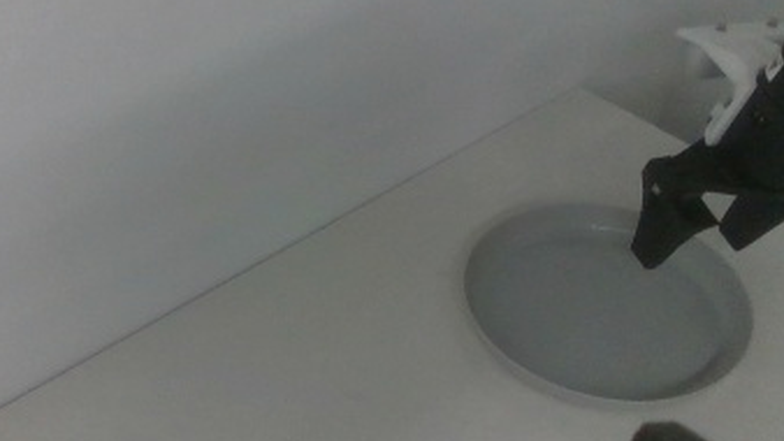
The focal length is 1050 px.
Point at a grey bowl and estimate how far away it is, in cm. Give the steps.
Pixel: (606, 298)
Edge pixels: (477, 243), (731, 362)
Span in the image = sqrt((731 - 477)^2 + (362 - 243)^2) = 280 px
Actual span ≈ 18.5 cm
Distance = focal length * actual span / span in the image = 1050 * 18.5 / 280 = 69.4 cm
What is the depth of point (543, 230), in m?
0.786
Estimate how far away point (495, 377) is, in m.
0.702
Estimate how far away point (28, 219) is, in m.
0.616
